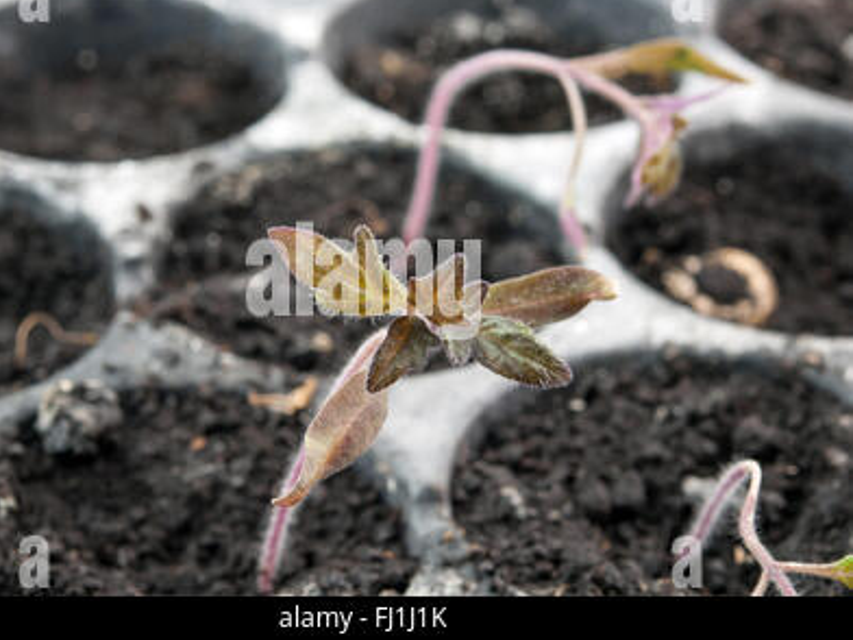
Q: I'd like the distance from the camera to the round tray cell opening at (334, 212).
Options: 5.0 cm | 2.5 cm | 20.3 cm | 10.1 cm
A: 20.3 cm
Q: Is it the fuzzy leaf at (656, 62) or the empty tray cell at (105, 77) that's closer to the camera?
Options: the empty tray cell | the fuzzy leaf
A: the fuzzy leaf
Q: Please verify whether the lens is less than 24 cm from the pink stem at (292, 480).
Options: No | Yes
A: Yes
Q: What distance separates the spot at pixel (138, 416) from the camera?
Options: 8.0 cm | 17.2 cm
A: 17.2 cm
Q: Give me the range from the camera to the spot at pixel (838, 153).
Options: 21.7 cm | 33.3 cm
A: 21.7 cm
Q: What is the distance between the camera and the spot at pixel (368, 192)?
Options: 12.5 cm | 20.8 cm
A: 20.8 cm
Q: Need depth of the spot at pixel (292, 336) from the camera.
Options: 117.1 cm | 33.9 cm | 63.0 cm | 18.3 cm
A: 18.3 cm
